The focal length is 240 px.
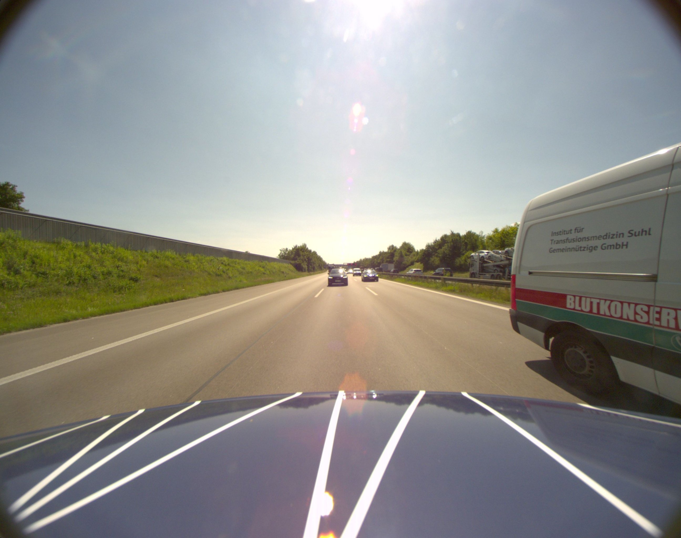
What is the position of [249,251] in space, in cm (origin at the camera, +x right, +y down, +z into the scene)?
(-1902, -416, 4906)

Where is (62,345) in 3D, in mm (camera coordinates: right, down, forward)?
(-7063, 1867, 6054)

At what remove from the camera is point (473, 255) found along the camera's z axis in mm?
5066

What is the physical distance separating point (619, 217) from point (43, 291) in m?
19.4

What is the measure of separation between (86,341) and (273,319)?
4886 millimetres

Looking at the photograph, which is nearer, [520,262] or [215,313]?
[520,262]

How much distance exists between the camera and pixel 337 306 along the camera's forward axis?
10.8m

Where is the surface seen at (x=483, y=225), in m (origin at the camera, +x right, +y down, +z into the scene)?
(2.86, -0.94, 4.84)

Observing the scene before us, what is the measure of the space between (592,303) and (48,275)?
67.9ft

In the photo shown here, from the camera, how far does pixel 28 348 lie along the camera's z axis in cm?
588

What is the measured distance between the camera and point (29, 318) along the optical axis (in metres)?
9.50

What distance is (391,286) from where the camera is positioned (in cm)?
2073

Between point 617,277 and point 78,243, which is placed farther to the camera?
point 78,243

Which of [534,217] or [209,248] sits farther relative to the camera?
[209,248]

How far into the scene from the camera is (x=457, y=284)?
5.66 m

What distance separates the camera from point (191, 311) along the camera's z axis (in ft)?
35.2

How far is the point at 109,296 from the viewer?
13740 millimetres

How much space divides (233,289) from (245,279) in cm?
962

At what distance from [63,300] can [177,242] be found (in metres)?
17.1

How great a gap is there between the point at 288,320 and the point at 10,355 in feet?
20.7

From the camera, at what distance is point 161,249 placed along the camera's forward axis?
2489 centimetres

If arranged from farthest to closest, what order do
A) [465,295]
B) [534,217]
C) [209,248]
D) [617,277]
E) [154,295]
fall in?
1. [209,248]
2. [154,295]
3. [465,295]
4. [534,217]
5. [617,277]

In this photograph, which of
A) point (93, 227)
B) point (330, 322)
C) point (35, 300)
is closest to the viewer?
point (330, 322)
